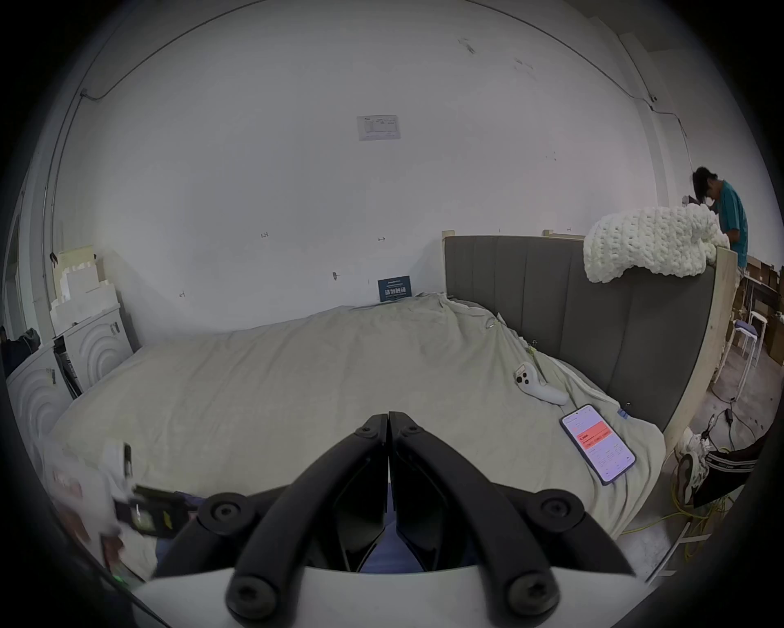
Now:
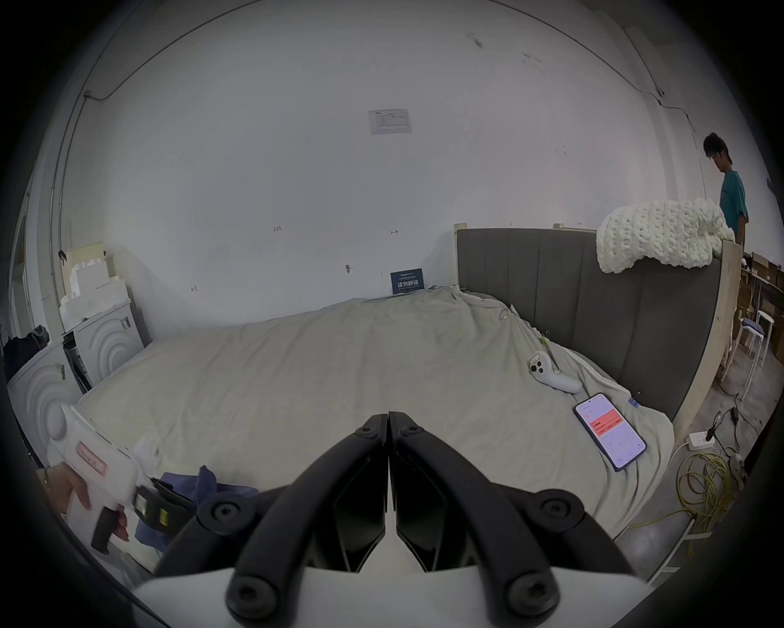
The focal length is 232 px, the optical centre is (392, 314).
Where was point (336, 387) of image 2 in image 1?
[319, 398]
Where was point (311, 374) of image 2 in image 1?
[295, 384]
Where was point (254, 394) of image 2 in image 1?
[238, 404]
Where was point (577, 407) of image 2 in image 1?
[564, 419]
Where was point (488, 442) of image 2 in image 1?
[471, 456]
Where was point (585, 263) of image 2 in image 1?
[572, 272]
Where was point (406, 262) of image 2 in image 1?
[394, 270]
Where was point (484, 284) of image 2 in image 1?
[471, 292]
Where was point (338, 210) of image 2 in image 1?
[325, 217]
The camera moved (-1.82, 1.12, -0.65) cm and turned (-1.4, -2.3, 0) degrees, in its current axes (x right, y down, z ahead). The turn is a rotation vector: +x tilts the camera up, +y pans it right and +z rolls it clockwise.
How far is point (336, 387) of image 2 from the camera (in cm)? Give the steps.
In image 1: (319, 398)
Lens distortion: small
With the camera's turn undone = (319, 398) rotated by (1.4, 2.3, 0) degrees = (330, 391)
Parallax in x = 330 - 336 = -6 px, too small to triangulate
Depth by eye ~ 52.3 cm
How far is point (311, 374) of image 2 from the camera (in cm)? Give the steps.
In image 1: (295, 384)
Lens distortion: too large to triangulate
Depth by eye ~ 58.3 cm
